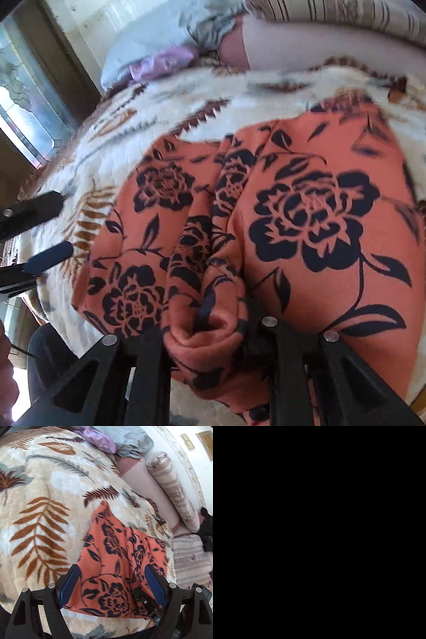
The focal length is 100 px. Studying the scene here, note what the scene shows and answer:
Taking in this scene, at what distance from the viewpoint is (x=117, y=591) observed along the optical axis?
6.17 inches

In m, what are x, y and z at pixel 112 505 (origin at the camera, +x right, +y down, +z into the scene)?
(0.020, -0.091, 0.328)

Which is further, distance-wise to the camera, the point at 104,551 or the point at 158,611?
the point at 104,551

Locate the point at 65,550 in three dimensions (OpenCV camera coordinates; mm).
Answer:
(-68, 29, 158)

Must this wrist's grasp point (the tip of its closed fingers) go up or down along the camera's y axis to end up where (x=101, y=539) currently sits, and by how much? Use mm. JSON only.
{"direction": "up", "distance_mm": 29}

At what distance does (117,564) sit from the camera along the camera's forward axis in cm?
18.7

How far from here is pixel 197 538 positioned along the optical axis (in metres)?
0.646

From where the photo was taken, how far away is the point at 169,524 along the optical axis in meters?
0.739

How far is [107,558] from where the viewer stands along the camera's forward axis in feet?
0.585

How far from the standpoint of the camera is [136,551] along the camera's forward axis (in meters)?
0.224

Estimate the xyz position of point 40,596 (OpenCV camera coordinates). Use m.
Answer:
(-0.056, 0.051, 0.056)

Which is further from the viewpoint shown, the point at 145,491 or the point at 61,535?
the point at 145,491

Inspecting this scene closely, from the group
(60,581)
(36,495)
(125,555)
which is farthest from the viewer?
(125,555)

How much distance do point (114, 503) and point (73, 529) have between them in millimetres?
202

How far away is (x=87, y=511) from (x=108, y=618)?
0.246m

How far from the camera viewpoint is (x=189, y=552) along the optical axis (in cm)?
62.3

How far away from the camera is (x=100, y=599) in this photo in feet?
0.428

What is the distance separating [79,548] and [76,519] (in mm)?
61

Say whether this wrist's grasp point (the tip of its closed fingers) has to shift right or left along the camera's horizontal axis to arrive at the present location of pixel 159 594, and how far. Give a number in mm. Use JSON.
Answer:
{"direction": "right", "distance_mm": 38}

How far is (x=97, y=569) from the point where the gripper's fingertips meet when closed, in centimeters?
3.7

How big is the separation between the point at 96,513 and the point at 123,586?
0.524 ft

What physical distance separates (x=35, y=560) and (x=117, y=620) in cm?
20.4

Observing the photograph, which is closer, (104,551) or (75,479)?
(104,551)

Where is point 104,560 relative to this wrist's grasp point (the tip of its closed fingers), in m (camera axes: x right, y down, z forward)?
(-0.009, 0.006, 0.044)

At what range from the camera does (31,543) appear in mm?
116

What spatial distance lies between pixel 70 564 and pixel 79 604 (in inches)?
2.64

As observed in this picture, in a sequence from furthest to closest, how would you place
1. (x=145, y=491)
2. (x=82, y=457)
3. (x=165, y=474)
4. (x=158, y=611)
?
(x=145, y=491) → (x=165, y=474) → (x=82, y=457) → (x=158, y=611)
